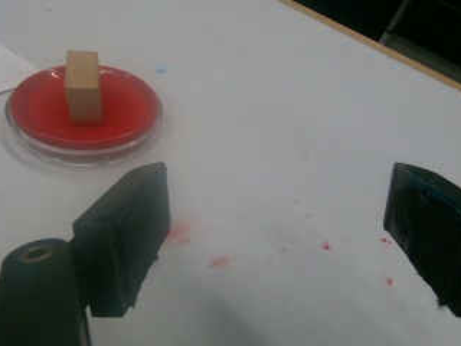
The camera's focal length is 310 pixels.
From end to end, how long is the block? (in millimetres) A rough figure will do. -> 40mm.
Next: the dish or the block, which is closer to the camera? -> The block.
